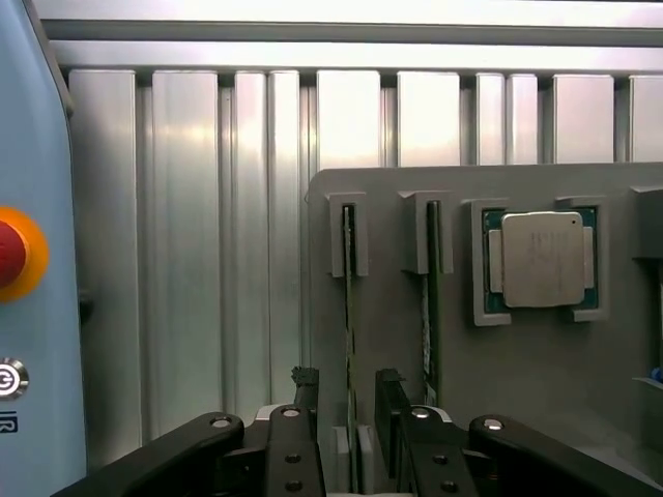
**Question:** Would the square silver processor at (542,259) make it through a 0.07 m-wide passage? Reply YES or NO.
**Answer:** YES.

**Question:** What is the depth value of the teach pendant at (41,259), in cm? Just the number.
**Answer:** 16

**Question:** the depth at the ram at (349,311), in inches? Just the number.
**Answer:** 7

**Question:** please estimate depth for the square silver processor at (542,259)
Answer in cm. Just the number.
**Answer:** 18

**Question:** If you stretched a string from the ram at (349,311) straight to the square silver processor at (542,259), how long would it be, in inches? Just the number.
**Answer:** 4

